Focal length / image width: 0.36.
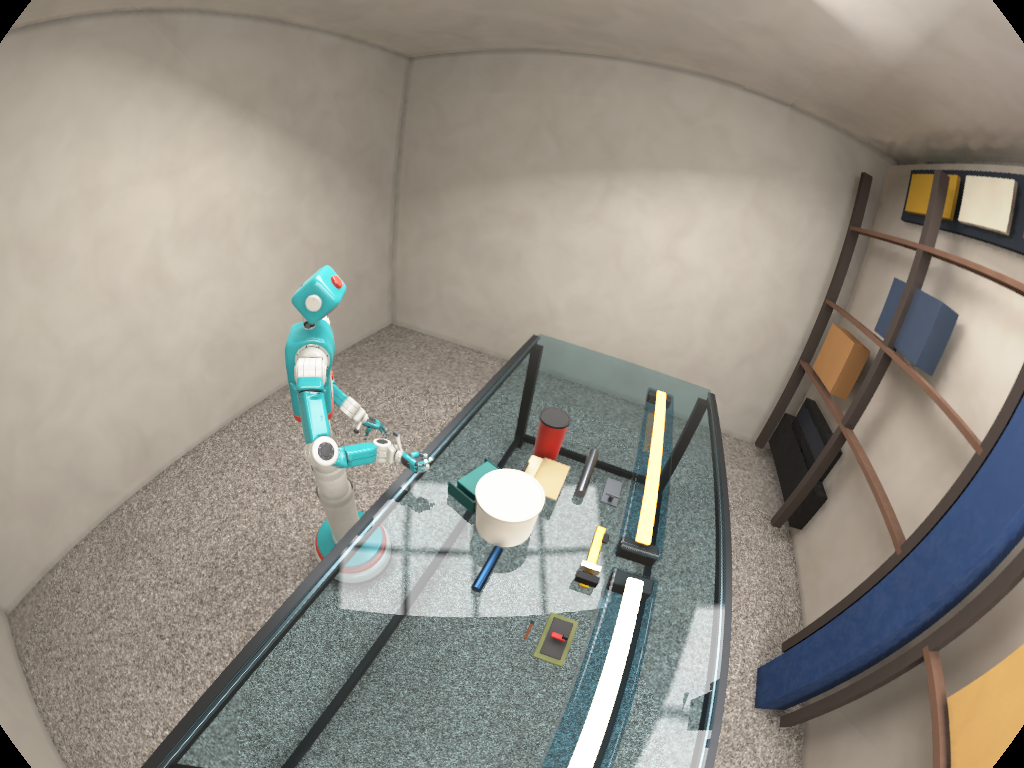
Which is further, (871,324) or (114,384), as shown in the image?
(871,324)

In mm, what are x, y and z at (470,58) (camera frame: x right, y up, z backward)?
(-355, 2783, -2296)

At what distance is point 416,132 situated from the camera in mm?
2803

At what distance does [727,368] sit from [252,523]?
3.60m

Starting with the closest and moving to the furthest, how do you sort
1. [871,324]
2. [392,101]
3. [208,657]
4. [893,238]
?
[208,657] → [893,238] → [871,324] → [392,101]

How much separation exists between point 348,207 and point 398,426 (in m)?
1.91

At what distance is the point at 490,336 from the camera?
11.616ft

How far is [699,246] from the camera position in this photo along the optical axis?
8.010ft

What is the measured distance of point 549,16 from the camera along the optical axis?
57.21 inches

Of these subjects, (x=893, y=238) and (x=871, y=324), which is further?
(x=871, y=324)

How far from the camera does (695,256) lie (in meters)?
2.49

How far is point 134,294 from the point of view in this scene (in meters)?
1.27

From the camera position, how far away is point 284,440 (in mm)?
2225

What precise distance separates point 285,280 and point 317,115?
1.30 m

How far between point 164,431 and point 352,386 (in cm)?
157.7

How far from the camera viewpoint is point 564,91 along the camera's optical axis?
7.317 feet

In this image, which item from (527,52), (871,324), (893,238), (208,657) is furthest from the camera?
(527,52)

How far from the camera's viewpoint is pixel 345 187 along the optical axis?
8.471ft

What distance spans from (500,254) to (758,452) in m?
2.96

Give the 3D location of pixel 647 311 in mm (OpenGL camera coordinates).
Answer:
(1105, 591, -2849)

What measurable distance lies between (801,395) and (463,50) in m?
4.18

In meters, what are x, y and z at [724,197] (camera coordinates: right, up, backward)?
(1.570, 1.378, -2.187)
